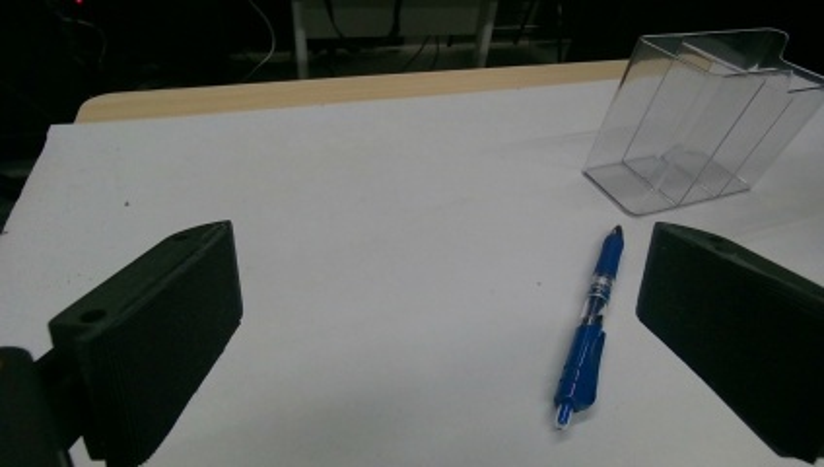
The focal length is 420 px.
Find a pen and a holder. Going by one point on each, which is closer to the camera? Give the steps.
Pen: at (589, 325), depth ≈ 20.8 cm
Holder: at (698, 121), depth ≈ 23.9 cm
Comparison: 20.8 < 23.9
Closer: pen
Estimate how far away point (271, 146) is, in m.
0.314
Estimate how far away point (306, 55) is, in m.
1.543
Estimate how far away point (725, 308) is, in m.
0.078
